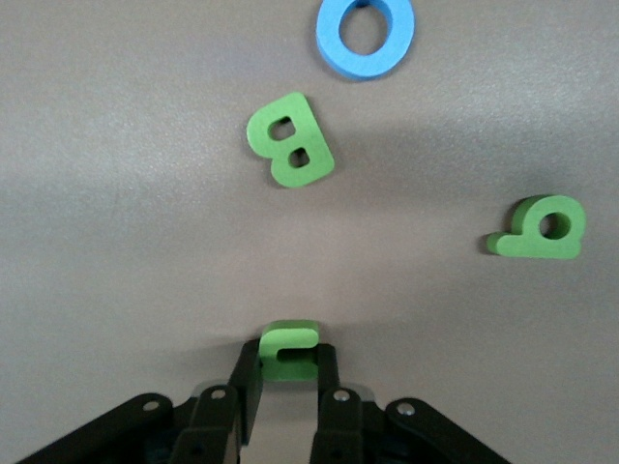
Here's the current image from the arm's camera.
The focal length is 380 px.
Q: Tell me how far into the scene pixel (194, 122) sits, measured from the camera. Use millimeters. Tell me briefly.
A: Somewhere near 140 mm.
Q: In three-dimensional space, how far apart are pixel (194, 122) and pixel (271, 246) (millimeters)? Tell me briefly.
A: Best guess: 55 mm.
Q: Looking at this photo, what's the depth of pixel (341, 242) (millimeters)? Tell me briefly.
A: Estimated at 149 mm.
